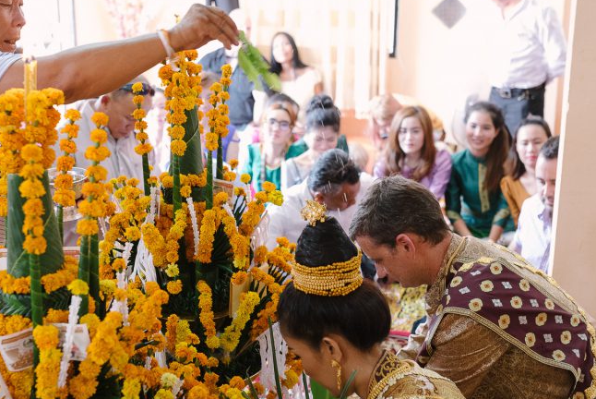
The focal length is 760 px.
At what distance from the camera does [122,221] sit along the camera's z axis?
4.28 ft

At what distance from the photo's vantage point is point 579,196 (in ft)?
8.76

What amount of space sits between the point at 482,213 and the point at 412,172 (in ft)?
1.59

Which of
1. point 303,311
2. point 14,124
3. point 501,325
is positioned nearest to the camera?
point 14,124

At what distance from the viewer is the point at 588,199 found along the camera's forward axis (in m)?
2.67

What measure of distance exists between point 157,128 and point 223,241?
451cm

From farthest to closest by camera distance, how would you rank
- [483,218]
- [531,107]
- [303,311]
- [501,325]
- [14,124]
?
[531,107] → [483,218] → [501,325] → [303,311] → [14,124]

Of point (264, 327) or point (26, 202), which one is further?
point (264, 327)

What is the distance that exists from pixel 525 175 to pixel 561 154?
6.13ft

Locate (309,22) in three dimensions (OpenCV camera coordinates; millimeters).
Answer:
(105, -1618, 6998)

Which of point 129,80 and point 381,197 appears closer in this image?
point 129,80

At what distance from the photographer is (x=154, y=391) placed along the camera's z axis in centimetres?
105

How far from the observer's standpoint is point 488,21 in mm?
6766

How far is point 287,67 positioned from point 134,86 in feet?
18.0

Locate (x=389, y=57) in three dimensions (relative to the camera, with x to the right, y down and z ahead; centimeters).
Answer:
(85, -131, 705)

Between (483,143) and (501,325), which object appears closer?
(501,325)

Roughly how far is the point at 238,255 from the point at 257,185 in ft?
11.5

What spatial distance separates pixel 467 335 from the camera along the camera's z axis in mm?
1681

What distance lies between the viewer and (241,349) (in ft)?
4.62

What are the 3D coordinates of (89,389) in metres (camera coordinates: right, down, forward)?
(-0.26, 0.23, 0.92)

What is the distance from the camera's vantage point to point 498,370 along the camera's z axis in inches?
67.9

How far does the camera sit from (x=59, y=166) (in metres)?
0.92

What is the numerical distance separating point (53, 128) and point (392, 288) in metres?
3.26
